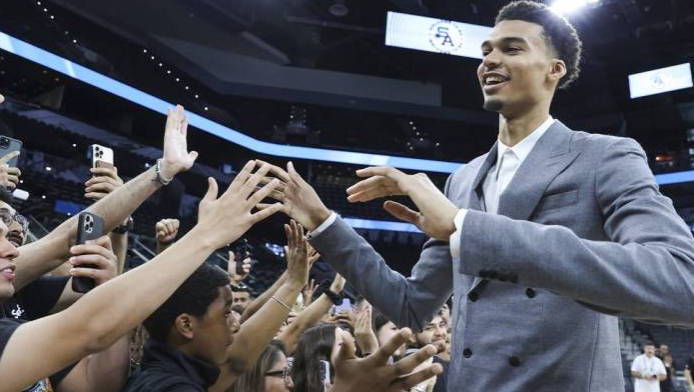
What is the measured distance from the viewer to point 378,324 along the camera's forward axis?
452cm

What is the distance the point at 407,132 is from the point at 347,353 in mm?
21582

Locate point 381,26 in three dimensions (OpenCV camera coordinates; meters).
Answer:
(1.14, -5.49, 18.62)

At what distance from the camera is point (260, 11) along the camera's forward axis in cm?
1916

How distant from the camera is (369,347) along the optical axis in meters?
3.08

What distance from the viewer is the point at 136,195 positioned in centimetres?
275

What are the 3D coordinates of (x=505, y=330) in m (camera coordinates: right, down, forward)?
(0.38, 0.32, 1.35)

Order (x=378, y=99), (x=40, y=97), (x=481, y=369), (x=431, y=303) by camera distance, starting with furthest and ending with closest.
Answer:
1. (x=378, y=99)
2. (x=40, y=97)
3. (x=431, y=303)
4. (x=481, y=369)

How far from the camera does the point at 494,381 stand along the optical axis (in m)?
1.33

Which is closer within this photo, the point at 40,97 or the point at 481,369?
the point at 481,369

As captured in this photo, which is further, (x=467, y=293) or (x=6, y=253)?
(x=6, y=253)

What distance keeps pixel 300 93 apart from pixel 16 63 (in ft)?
27.6

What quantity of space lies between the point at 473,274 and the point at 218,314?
155cm

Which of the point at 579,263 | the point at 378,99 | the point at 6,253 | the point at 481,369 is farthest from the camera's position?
the point at 378,99

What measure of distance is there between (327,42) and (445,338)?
57.0ft

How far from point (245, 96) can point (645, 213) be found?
19412mm

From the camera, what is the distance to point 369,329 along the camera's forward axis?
292 cm

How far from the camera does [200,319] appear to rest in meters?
2.32

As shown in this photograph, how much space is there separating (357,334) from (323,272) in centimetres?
1669

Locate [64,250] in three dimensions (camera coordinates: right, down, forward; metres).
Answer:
(-1.31, 0.25, 2.71)

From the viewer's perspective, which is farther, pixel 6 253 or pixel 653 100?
pixel 653 100

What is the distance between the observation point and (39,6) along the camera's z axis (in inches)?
608

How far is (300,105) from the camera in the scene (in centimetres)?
2034
